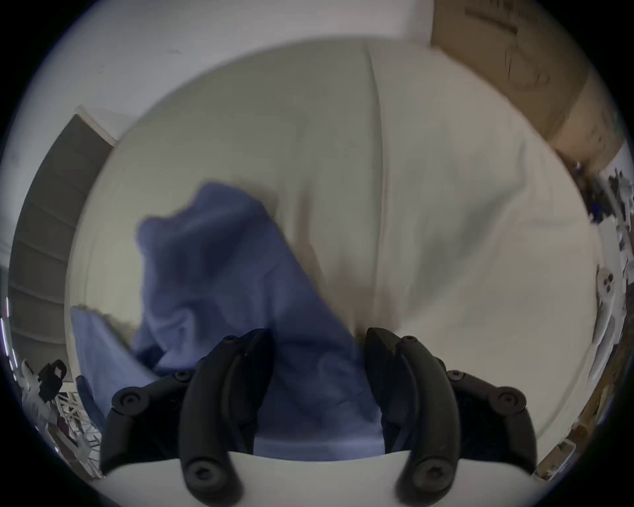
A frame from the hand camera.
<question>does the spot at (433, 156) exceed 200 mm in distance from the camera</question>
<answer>No</answer>
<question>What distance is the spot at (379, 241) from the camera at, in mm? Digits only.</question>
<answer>104</answer>
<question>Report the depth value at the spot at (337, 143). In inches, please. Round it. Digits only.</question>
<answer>5</answer>
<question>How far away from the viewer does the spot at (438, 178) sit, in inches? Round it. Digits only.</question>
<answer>4</answer>
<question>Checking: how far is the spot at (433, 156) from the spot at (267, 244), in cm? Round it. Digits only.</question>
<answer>14</answer>
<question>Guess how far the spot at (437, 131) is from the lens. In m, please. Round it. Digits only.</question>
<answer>0.13</answer>
